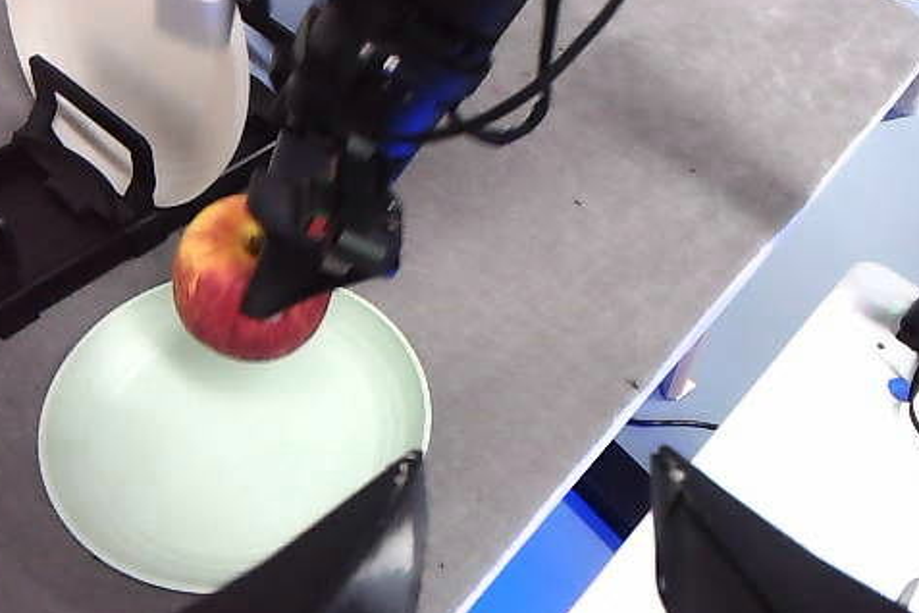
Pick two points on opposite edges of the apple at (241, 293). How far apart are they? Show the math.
Physical size: about 7.5 cm
Opposite edges: (188, 226), (287, 351)
Size in the image = sqrt((287 - 188)^2 + (351 - 226)^2) = 159 px
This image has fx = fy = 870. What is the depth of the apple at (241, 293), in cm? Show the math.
Distance from the camera = focal length * physical size / size in the image = 870 * 7.5 / 159 = 41.0 cm
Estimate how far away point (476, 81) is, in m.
0.34
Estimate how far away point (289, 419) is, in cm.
50.7
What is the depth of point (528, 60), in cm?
75.3
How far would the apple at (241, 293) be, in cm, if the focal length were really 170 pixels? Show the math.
Distance from the camera = focal length * physical size / size in the image = 170 * 7.5 / 159 = 8.0 cm
